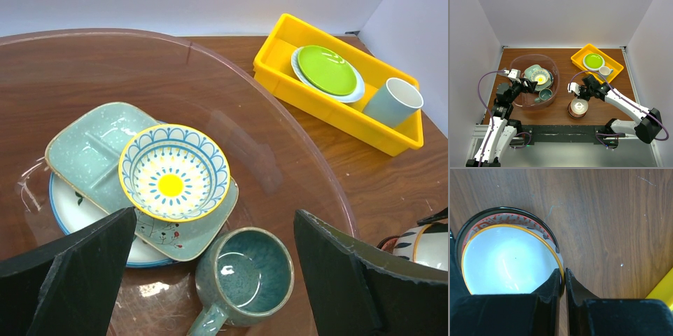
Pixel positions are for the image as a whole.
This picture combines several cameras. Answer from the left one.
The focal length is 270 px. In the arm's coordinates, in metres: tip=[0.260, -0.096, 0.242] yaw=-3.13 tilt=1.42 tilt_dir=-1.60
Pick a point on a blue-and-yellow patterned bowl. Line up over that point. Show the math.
Blue-and-yellow patterned bowl: pixel (173, 171)
Spot straight below the gripper: (174, 289)
Error right in the picture ≈ -0.021 m
Error up in the picture ≈ 0.127 m
Picture right, in the arm's axes = (cos(yaw), sin(yaw)) = (cos(-3.13), sin(-3.13)) = (-1.000, -0.012)
Picture up, in the arm's axes = (-sin(yaw), cos(yaw)) = (0.012, -1.000)
Move = error right × picture right + error up × picture up = -0.021 × (-1.000, -0.012) + 0.127 × (0.012, -1.000) = (0.023, -0.127) m
Goal = tip + move = (0.260, -0.096) + (0.023, -0.127) = (0.283, -0.223) m
Distance to move = √(0.023² + (-0.127)²) = 0.129 m
Lined up already (within 0.02 m)? 0.129 ≥ 0.02, so no
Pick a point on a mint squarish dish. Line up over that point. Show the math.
Mint squarish dish: pixel (91, 147)
Spot straight below the gripper: (174, 289)
Error right in the picture ≈ -0.122 m
Error up in the picture ≈ 0.145 m
Picture right, in the arm's axes = (cos(yaw), sin(yaw)) = (cos(-3.13), sin(-3.13)) = (-1.000, -0.012)
Picture up, in the arm's axes = (-sin(yaw), cos(yaw)) = (0.012, -1.000)
Move = error right × picture right + error up × picture up = -0.122 × (-1.000, -0.012) + 0.145 × (0.012, -1.000) = (0.124, -0.144) m
Goal = tip + move = (0.260, -0.096) + (0.124, -0.144) = (0.384, -0.240) m
Distance to move = √(0.124² + (-0.144)²) = 0.190 m
Lined up already (within 0.02 m)? 0.190 ≥ 0.02, so no
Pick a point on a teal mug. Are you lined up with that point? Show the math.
Teal mug: pixel (245, 273)
Spot straight below the gripper: (174, 289)
Error right in the picture ≈ 0.087 m
Error up in the picture ≈ 0.020 m
Picture right, in the arm's axes = (cos(yaw), sin(yaw)) = (cos(-3.13), sin(-3.13)) = (-1.000, -0.012)
Picture up, in the arm's axes = (-sin(yaw), cos(yaw)) = (0.012, -1.000)
Move = error right × picture right + error up × picture up = 0.087 × (-1.000, -0.012) + 0.020 × (0.012, -1.000) = (-0.087, -0.021) m
Goal = tip + move = (0.260, -0.096) + (-0.087, -0.021) = (0.173, -0.117) m
Distance to move = √((-0.087)² + (-0.021)²) = 0.089 m
Lined up (within 0.02 m)? 0.089 ≥ 0.02, so no
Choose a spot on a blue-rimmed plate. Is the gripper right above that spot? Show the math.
Blue-rimmed plate: pixel (66, 210)
Spot straight below the gripper: (174, 289)
Error right in the picture ≈ -0.127 m
Error up in the picture ≈ 0.063 m
Picture right, in the arm's axes = (cos(yaw), sin(yaw)) = (cos(-3.13), sin(-3.13)) = (-1.000, -0.012)
Picture up, in the arm's axes = (-sin(yaw), cos(yaw)) = (0.012, -1.000)
Move = error right × picture right + error up × picture up = -0.127 × (-1.000, -0.012) + 0.063 × (0.012, -1.000) = (0.128, -0.061) m
Goal = tip + move = (0.260, -0.096) + (0.128, -0.061) = (0.388, -0.157) m
Distance to move = √(0.128² + (-0.061)²) = 0.142 m
Lined up (within 0.02 m)? 0.142 ≥ 0.02, so no
